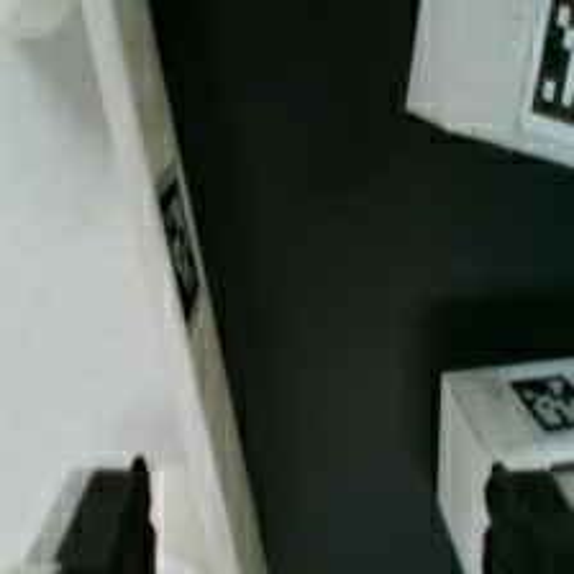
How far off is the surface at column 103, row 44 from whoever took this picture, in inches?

About 3.5 inches

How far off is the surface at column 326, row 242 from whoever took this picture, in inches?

About 5.3 inches

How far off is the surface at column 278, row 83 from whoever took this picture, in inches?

About 4.9 inches

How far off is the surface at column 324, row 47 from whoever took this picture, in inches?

About 4.9 inches

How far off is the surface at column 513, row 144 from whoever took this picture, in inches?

About 4.1 inches

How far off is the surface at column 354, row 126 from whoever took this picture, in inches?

About 5.0 inches

